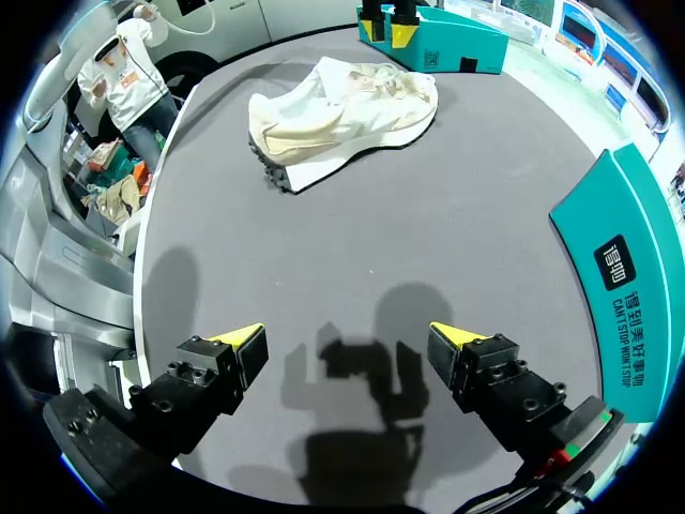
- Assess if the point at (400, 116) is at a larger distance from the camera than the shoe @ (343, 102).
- yes
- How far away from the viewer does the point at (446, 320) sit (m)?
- Looks like 0.193 m.
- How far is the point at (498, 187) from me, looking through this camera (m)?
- 0.243 m from the camera.
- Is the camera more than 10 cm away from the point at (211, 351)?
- no
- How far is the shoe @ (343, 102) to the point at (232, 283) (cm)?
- ~23.6 cm
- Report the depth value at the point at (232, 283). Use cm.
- About 23.6 cm from the camera.
